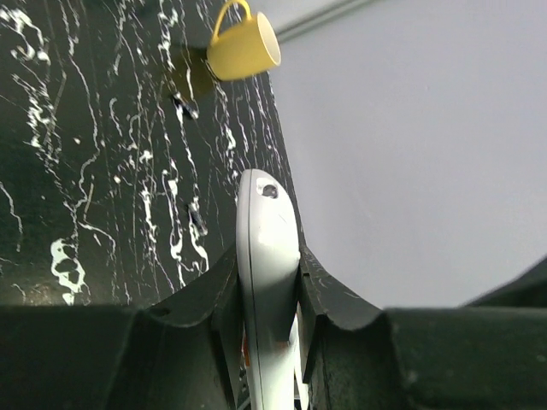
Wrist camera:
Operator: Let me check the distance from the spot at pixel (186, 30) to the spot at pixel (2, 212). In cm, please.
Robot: 39.3
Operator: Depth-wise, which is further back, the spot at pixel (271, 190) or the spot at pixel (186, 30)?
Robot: spot at pixel (186, 30)
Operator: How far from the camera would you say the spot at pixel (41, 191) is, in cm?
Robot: 25.4
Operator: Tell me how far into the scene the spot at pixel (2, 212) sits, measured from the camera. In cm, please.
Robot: 22.7
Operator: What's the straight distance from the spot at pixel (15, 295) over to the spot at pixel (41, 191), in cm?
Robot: 7.8
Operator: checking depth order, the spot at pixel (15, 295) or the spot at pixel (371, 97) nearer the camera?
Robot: spot at pixel (15, 295)
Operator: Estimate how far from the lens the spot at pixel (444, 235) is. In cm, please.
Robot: 71.9
